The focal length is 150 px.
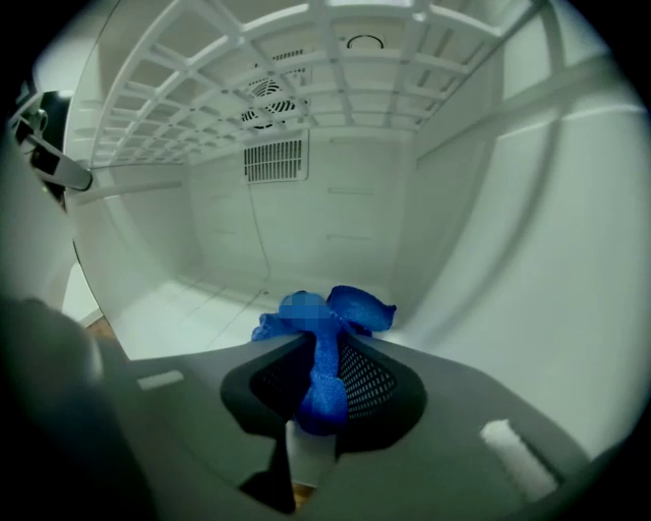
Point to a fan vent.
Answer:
(276, 107)

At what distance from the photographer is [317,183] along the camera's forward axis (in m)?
0.179

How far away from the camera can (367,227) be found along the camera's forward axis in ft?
0.606

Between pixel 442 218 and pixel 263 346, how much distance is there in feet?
0.442

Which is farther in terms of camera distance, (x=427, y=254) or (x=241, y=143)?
(x=241, y=143)

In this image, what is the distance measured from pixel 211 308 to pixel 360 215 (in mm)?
223

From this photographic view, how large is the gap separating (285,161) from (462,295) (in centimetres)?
22.1

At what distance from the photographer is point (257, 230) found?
0.716 feet

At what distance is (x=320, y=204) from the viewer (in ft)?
0.614

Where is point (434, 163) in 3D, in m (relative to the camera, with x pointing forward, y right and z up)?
(0.093, 0.082, 0.072)

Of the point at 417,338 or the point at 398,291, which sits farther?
the point at 398,291

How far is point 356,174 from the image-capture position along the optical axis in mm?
166

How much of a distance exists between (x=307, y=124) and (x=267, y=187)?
0.100 m

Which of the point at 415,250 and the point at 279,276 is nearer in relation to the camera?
the point at 415,250

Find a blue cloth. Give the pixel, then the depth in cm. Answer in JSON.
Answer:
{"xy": [328, 351], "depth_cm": 9.9}

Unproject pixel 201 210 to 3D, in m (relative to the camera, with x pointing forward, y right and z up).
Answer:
(0.225, -0.228, 0.085)

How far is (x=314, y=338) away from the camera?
0.321ft

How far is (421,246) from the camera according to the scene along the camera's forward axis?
11.9 centimetres

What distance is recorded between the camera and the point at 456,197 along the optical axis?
0.071m
